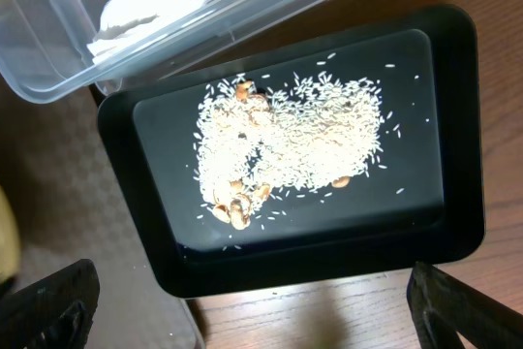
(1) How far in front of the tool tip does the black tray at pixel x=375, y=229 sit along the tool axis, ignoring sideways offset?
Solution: 0.168 m
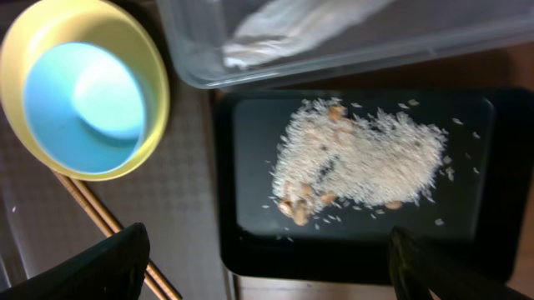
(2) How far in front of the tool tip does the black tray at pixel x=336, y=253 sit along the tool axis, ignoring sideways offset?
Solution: 0.152 m
